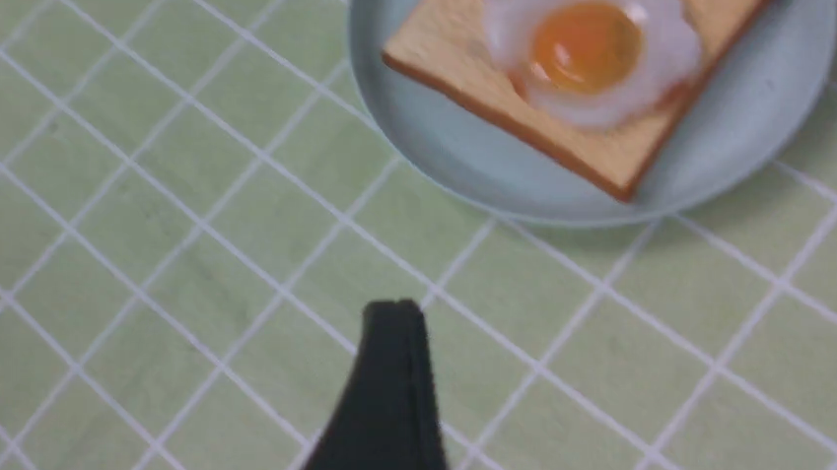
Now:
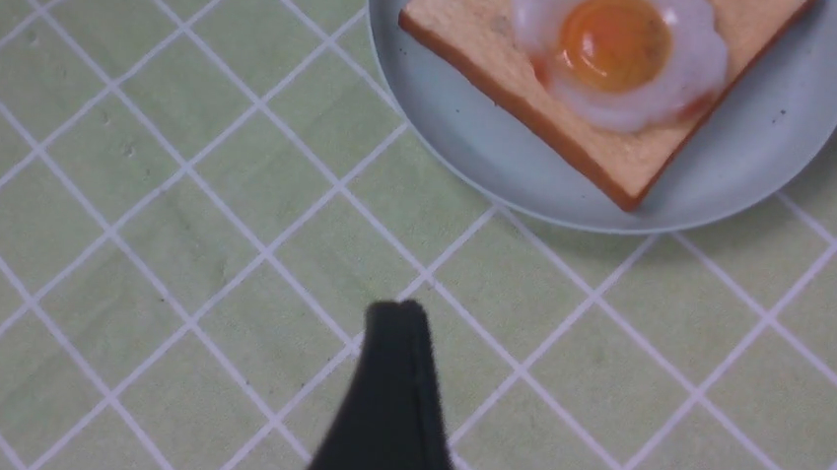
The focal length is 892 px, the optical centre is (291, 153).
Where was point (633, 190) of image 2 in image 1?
[622, 181]
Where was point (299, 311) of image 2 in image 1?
[322, 344]
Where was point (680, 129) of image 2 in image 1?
[661, 117]
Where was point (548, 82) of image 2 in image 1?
[526, 94]
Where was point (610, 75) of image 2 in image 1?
[584, 78]
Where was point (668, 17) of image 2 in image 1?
[636, 15]
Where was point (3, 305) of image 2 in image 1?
[52, 375]
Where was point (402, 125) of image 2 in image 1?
[396, 155]
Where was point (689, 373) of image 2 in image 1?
[706, 347]
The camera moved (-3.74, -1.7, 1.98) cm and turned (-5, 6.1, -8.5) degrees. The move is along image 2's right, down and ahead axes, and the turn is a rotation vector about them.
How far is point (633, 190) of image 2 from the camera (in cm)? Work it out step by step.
Match in image 1: (622, 181)
Lens distortion: small
With the camera's turn undone = (622, 181) rotated by (5, -6.1, 8.5) degrees = (516, 144)
Disparity in x = 516 − 633 = -117 px
Pixels from centre = 516 − 291 = 225 px
Depth = (focal length × move right − pixels from centre × move ahead) / disparity = (892 × (-3.74) − 225 × 1.98) / (-117) = (-3336.08 − 445.5) / (-117) = -3781.58 / (-117) = 32.3 cm
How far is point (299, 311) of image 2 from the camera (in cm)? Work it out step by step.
Match in image 1: (322, 344)
Lens distortion: small
With the camera's turn undone = (322, 344) rotated by (5, -6.1, 8.5) degrees = (205, 260)
Disparity in x = 205 − 299 = -94 px
Pixels from centre = 205 − 291 = -86 px
Depth = (focal length × move right − pixels from centre × move ahead) / disparity = (892 × (-3.74) − (-86) × 1.98) / (-94) = (-3336.08 − (-170.28)) / (-94) = -3165.8 / (-94) = 33.7 cm
